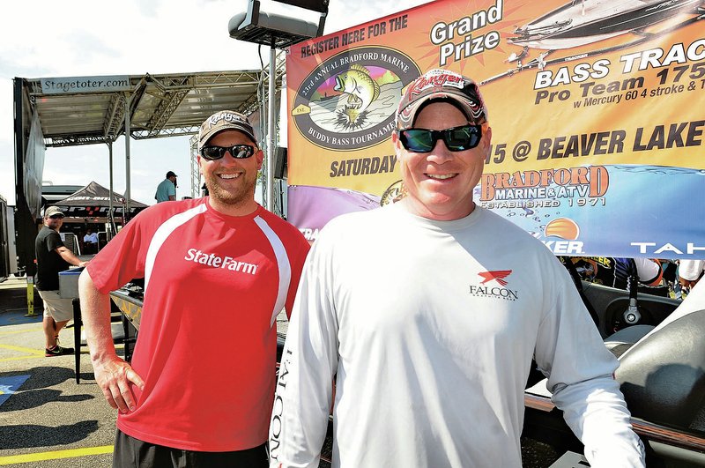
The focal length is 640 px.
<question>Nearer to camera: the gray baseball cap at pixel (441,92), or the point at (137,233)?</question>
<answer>the gray baseball cap at pixel (441,92)</answer>
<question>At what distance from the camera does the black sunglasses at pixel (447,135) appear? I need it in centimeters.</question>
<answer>118.6 cm</answer>
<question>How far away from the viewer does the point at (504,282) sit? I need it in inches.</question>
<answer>44.3 in</answer>
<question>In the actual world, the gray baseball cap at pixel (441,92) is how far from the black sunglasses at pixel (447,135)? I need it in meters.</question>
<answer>0.079 m</answer>
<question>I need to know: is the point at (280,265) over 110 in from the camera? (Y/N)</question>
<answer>N</answer>
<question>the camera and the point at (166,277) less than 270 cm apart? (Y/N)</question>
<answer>Y</answer>
